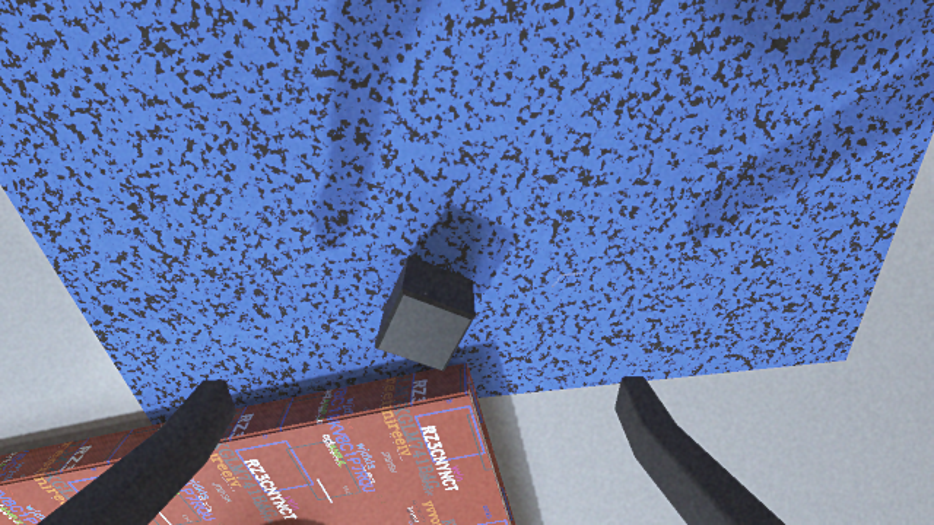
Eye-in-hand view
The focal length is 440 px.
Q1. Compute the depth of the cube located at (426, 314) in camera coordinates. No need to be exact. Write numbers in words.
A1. thirteen centimetres

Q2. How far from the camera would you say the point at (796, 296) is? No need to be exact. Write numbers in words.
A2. sixteen centimetres

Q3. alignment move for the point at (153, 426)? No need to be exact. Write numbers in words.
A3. left eleven centimetres; down five centimetres

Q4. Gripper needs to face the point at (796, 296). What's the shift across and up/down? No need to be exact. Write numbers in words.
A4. right thirteen centimetres; up zero centimetres

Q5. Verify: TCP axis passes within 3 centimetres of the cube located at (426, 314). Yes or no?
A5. yes

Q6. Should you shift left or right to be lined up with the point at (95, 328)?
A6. left

